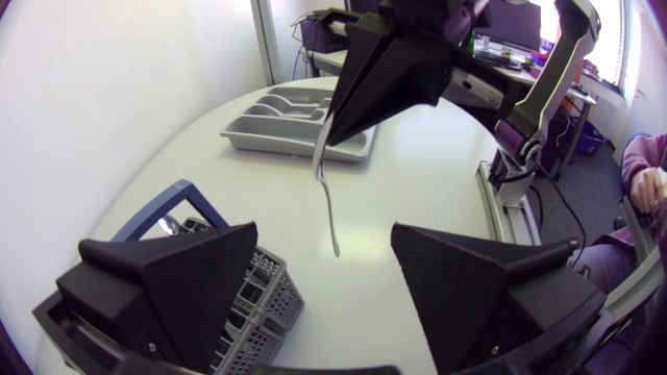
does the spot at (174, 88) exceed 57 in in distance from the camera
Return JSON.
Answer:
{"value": false}
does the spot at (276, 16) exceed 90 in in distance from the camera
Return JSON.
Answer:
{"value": false}
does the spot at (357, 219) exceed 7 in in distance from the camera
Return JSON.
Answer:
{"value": true}
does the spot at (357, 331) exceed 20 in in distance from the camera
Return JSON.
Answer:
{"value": false}
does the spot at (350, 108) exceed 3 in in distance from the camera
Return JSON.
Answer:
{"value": true}
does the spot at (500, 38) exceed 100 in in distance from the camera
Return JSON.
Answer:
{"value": false}
